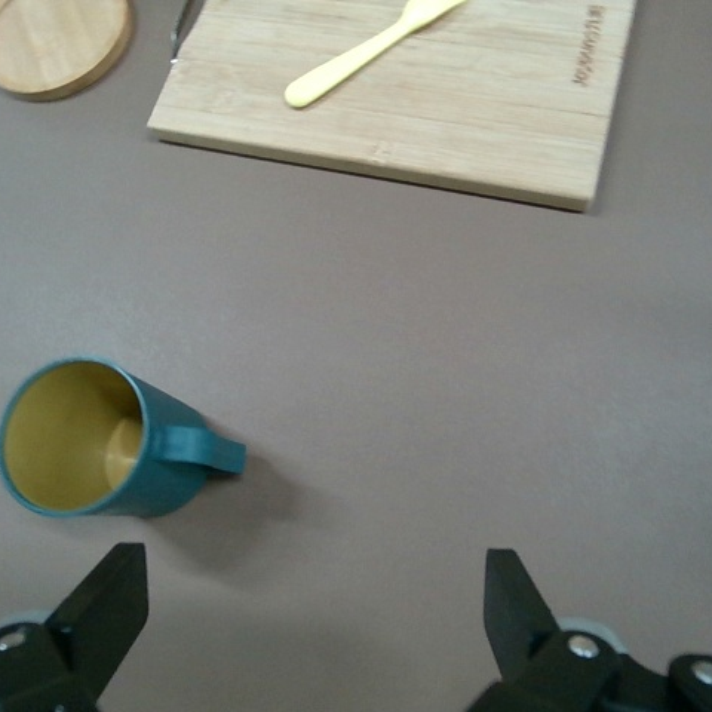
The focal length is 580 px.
1. Where does the board at (491, 103) sit laterally compared with the fingertips in cm? Leave out the unit. Count right as positive.
10.6
2. State the lateral offset of the teal cup with respect to the gripper tips. Answer in cm. Leave out the unit. Positive means right.
-15.3
3. How far away along the pointing direction is the board at (491, 103) from the gripper fingertips in cm? Leave out the unit.
25.4
